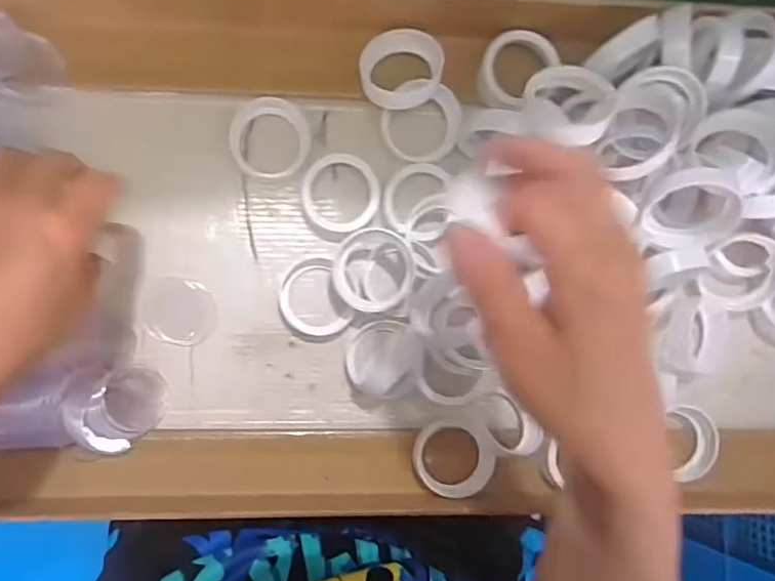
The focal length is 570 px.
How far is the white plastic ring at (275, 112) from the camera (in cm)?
39.5
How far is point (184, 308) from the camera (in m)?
0.399
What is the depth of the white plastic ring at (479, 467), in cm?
39.7
